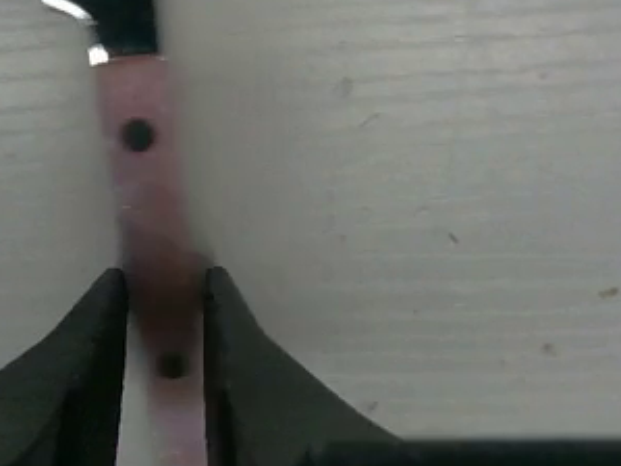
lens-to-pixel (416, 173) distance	14.4 centimetres
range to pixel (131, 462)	16.6 centimetres
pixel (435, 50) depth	13.4 centimetres
